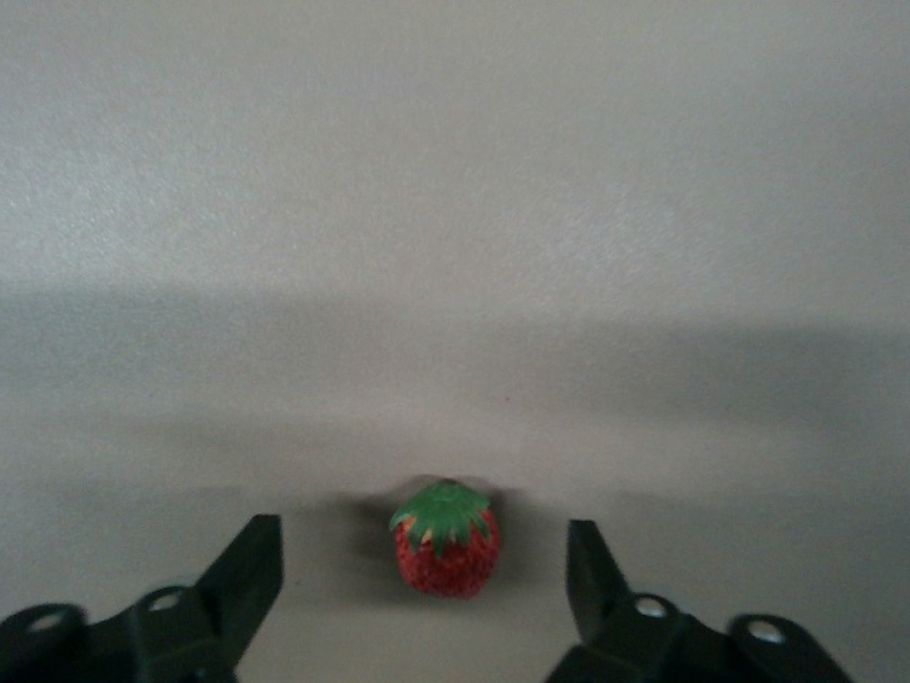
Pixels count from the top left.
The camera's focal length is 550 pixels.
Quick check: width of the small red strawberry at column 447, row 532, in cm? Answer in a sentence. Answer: The real width of the small red strawberry at column 447, row 532 is roughly 3.0 cm.
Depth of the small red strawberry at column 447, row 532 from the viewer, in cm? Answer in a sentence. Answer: From the lens, the small red strawberry at column 447, row 532 is about 15.4 cm away.
